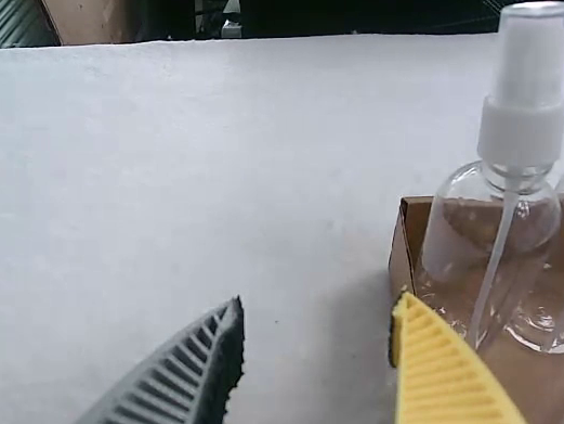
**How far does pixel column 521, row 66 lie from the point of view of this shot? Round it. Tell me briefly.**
Somewhere near 14 cm.

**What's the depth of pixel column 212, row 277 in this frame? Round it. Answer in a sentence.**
I'd estimate 26 cm.

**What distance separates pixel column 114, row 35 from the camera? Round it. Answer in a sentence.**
It's about 122 cm away.

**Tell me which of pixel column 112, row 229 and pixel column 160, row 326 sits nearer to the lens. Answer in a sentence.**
It looks like pixel column 160, row 326 is nearer.

